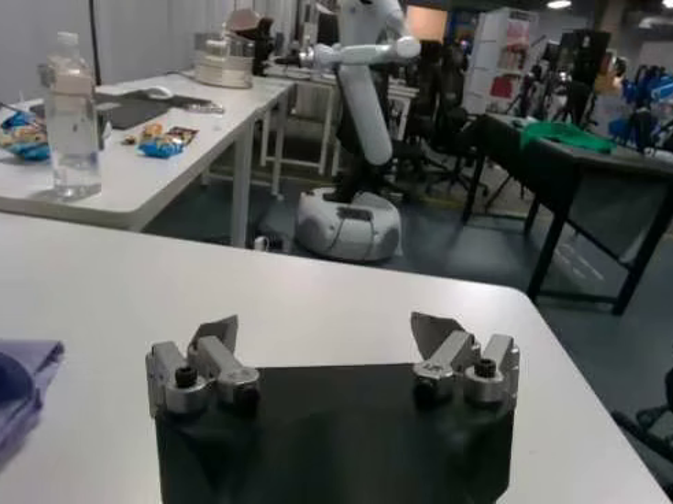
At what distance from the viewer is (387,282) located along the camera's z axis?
0.608 m

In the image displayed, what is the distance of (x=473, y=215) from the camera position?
11.188 feet

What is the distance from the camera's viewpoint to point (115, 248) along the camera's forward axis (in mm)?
587

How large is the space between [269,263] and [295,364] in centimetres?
20.3

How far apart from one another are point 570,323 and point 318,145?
301.6 cm

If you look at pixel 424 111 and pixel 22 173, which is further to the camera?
pixel 424 111

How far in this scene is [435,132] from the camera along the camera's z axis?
370.7 centimetres

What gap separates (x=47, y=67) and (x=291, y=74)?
2566mm

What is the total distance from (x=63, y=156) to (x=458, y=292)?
620mm

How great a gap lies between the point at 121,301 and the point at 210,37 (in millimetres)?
1934

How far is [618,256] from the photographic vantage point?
7.523 feet

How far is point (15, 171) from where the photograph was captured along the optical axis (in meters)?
0.777

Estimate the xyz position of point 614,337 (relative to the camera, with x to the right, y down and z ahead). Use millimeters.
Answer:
(1306, 402, 2113)

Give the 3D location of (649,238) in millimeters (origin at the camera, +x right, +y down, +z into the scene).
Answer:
(1477, -61, 2131)

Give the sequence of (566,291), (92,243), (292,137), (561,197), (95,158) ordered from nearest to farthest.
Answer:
(92,243)
(95,158)
(561,197)
(566,291)
(292,137)

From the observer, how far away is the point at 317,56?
73.60 inches

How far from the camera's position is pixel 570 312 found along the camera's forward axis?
2262 millimetres

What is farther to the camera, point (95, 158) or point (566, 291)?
point (566, 291)

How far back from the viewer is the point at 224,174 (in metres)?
3.417

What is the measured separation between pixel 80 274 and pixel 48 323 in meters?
0.096

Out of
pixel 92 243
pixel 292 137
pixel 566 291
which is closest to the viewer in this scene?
pixel 92 243

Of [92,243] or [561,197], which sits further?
[561,197]

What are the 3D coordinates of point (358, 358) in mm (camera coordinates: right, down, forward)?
(22, 107, 458)
